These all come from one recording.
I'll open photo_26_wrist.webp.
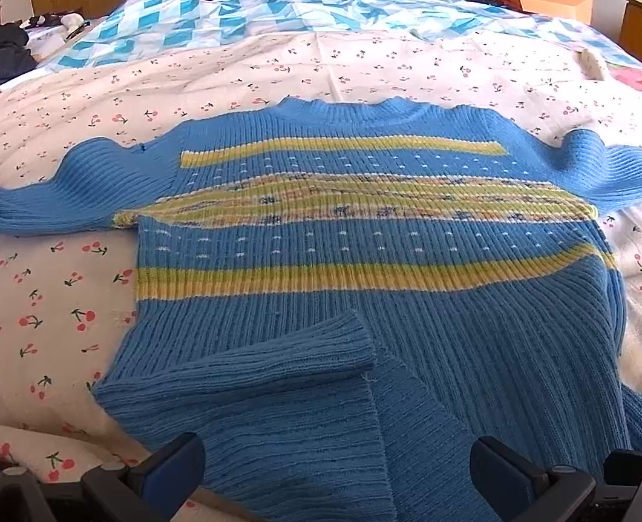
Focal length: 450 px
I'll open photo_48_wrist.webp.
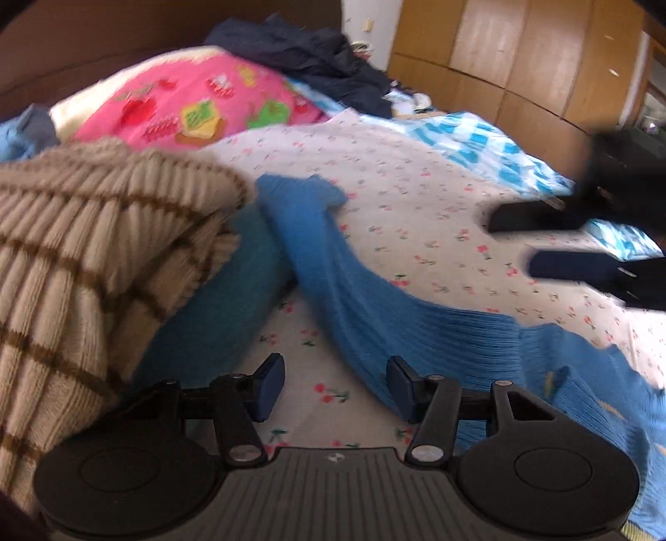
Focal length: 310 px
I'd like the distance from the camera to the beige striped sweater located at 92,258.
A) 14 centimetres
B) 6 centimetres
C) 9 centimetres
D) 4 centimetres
B

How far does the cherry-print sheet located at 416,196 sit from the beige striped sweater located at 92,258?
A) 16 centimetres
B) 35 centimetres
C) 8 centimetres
B

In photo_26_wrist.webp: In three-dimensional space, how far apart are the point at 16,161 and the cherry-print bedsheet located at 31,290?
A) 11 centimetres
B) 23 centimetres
B

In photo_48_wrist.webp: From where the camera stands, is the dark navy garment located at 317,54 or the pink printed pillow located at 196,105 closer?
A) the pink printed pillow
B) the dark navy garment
A

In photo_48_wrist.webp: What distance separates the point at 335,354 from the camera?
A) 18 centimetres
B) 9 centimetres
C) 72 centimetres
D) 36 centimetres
A

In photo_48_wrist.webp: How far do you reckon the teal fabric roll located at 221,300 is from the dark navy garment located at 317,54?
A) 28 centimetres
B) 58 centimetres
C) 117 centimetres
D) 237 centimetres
B

